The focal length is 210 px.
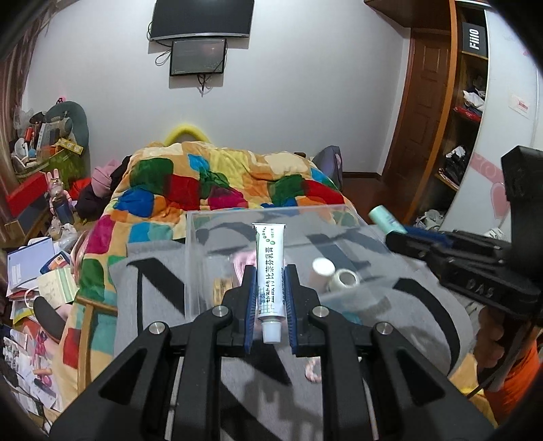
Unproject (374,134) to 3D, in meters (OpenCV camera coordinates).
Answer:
(1.161, -0.962, 2.005)

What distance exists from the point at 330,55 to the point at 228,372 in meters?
2.05

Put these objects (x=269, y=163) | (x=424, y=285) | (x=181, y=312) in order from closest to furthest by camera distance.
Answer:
(x=181, y=312)
(x=424, y=285)
(x=269, y=163)

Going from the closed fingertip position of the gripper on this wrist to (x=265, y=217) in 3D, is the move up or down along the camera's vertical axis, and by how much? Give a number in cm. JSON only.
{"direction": "up", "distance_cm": 3.7}

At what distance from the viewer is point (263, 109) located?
152.7cm

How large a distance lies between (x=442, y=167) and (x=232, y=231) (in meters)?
1.57

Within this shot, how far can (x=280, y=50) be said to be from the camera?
123.6 cm

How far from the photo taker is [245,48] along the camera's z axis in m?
1.16

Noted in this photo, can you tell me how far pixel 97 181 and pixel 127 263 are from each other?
26.69 inches

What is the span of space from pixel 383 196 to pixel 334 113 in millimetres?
1039

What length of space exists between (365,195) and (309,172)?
1404 mm

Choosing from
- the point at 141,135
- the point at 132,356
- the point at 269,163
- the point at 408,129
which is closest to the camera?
the point at 132,356

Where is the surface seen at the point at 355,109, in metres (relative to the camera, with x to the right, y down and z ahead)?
(0.834, -1.093, 1.751)

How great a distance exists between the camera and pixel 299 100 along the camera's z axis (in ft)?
5.13

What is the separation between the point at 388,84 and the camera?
1648 millimetres

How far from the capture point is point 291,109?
1594 millimetres

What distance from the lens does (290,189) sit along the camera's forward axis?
2.565 ft

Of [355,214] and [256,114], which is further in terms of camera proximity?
[256,114]

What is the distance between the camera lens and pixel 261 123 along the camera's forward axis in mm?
1601

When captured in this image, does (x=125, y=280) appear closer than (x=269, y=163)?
Yes

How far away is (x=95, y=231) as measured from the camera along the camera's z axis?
0.43 m

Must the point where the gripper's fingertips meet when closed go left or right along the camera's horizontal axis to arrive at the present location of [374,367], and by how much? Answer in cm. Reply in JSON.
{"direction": "right", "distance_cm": 3.7}

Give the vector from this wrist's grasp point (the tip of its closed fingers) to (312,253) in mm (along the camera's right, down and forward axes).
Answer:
(68, 21, 205)

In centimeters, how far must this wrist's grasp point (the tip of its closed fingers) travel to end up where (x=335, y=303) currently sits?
10.9

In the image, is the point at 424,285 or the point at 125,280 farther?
the point at 424,285

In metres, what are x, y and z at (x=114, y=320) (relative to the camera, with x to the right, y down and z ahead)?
(-0.305, 0.196, 0.284)

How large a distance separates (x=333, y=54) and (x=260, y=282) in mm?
2001
